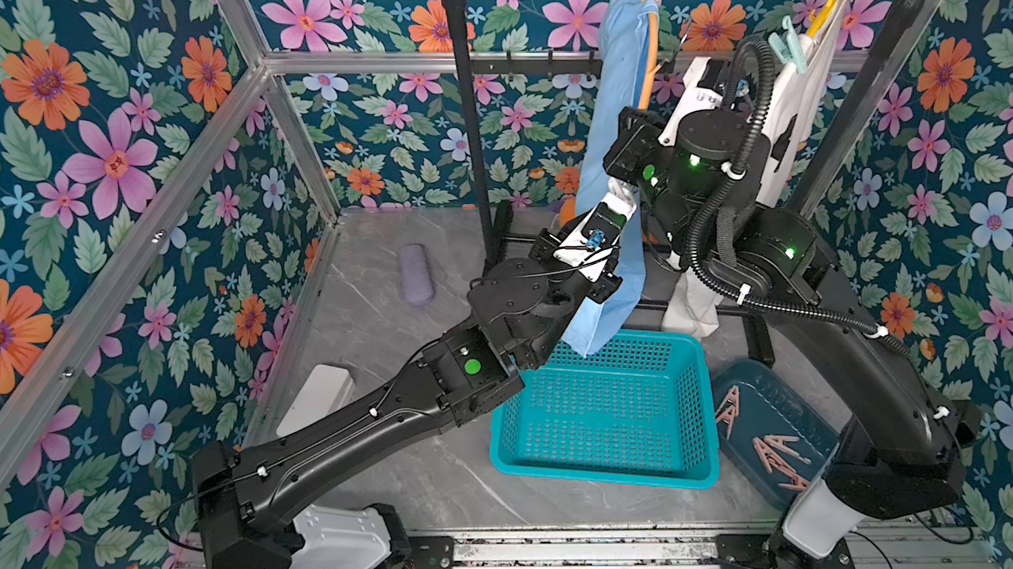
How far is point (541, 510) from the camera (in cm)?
81.0
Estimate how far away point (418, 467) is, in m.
0.85
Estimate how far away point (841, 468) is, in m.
0.47
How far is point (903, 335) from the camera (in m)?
0.94
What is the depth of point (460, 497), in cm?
81.8
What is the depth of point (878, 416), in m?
0.41
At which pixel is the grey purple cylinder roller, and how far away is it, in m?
(412, 257), 1.106 m
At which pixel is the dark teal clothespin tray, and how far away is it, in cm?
(765, 421), 89.0 cm
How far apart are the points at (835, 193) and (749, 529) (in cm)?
76.8
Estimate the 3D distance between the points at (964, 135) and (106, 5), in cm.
125.9
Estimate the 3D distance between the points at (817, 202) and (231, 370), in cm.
132.0
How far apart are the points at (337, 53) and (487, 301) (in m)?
0.75
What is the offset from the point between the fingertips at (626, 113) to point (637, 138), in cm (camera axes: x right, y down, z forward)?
-0.5, 5.1, -9.4
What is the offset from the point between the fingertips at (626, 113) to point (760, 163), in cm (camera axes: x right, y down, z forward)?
6.5, 9.6, -20.5
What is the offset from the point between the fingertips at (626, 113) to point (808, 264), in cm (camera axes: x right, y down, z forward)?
12.1, 17.2, -16.7
